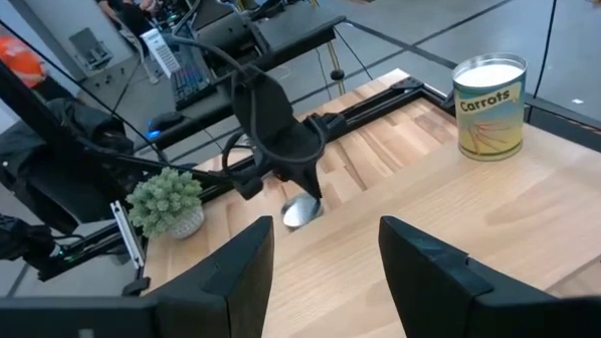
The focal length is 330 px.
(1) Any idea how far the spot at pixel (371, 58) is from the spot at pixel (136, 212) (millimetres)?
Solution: 3017 millimetres
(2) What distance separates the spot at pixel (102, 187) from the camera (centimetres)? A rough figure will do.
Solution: 69 centimetres
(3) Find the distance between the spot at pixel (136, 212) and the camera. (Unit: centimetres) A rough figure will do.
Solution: 65 centimetres
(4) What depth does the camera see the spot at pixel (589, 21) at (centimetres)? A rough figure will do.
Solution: 236 centimetres
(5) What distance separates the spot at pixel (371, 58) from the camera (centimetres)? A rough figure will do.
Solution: 323 centimetres
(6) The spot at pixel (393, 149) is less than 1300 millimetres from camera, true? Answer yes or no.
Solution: Yes
